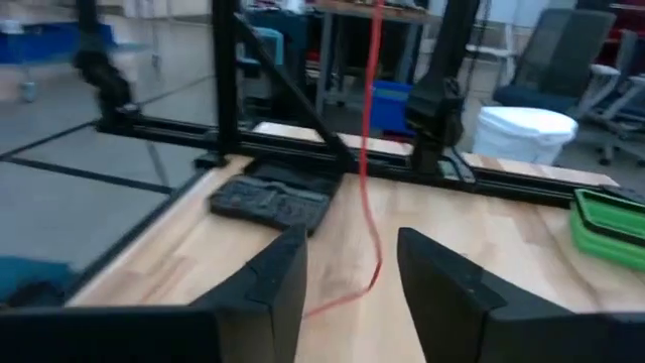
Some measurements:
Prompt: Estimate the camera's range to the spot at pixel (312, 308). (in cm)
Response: 32.8 cm

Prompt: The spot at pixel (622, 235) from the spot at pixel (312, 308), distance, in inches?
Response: 15.9 in

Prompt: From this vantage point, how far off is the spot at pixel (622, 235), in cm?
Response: 41.1 cm

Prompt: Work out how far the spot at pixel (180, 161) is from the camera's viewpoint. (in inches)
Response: 82.4 in

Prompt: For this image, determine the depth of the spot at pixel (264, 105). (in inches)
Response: 101.5 in

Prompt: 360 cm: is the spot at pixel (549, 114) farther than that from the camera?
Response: No

